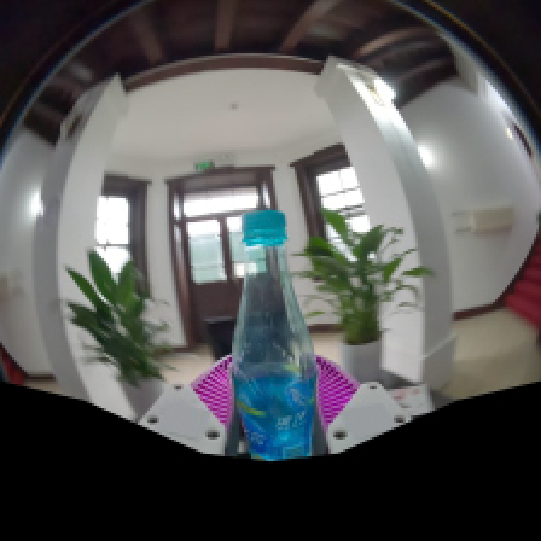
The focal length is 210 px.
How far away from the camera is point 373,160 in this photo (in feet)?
3.51

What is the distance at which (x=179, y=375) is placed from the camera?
2331mm

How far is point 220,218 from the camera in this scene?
12.725 feet

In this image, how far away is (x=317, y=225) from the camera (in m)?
3.67

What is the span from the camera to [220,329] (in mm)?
1026

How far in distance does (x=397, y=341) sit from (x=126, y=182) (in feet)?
13.46

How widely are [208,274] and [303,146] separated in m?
3.17

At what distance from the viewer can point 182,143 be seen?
2.83 m

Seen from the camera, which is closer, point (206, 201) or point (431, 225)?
point (431, 225)

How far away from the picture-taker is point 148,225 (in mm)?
3210

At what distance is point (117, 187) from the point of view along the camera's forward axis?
2.63 meters

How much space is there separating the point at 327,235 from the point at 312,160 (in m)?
1.46

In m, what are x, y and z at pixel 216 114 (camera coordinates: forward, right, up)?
(2.342, -0.801, 2.225)

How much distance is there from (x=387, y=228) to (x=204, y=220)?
11.233 feet

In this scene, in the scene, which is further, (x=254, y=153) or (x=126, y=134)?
(x=254, y=153)

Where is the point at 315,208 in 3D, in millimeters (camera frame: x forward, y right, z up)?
(3707, 794, 1107)

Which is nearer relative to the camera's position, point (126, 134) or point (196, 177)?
point (126, 134)
